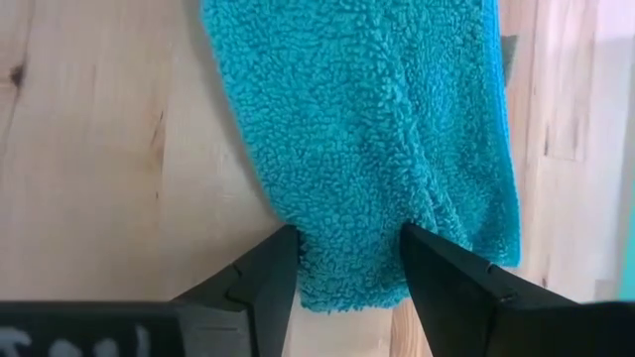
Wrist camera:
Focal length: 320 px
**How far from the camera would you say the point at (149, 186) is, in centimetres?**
Estimated at 8.3cm.

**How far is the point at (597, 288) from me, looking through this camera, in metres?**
0.179m or so.

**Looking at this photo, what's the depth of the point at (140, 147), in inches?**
Its depth is about 3.2in.

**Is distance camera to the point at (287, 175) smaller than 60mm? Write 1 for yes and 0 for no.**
0

